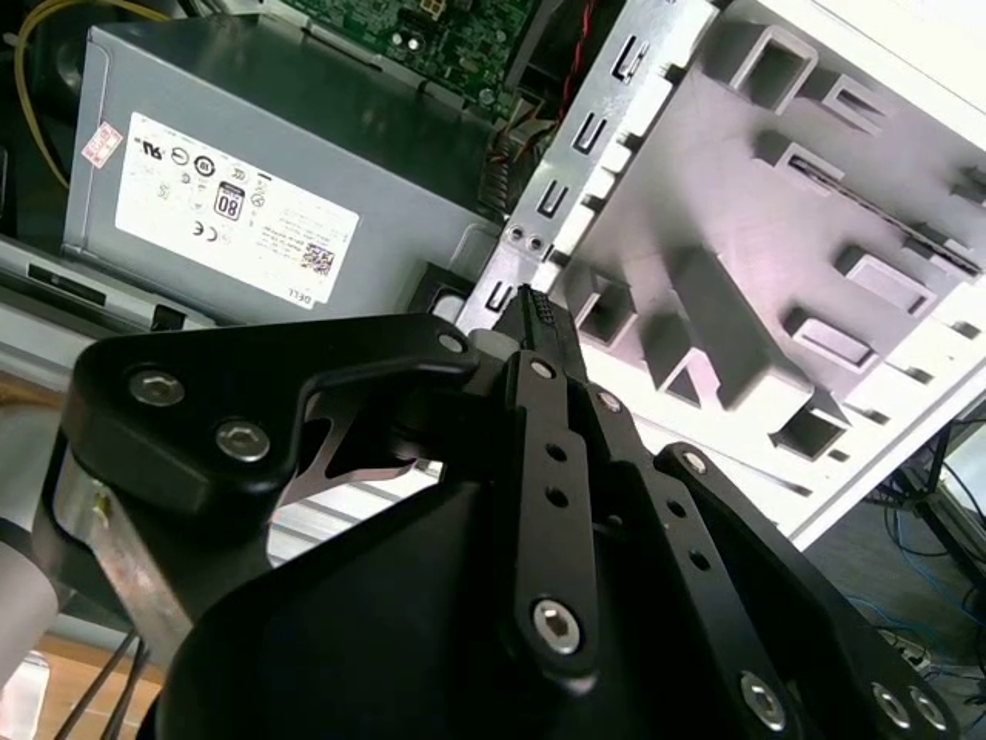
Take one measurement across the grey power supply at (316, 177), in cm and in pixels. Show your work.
Real span ≈ 13.3 cm
Edges: (76, 150), (477, 196)
Span in the image = sqrt((477 - 76)^2 + (196 - 150)^2) = 404 px
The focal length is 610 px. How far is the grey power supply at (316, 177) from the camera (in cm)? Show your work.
Depth = focal length * real span / span in the image = 610 * 13.3 / 404 = 20.1 cm
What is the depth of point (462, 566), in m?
0.076
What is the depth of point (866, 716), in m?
0.075
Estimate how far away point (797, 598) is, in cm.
9.3
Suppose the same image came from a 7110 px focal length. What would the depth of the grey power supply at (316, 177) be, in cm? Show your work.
Depth = focal length * real span / span in the image = 7110 * 13.3 / 404 = 234.1 cm
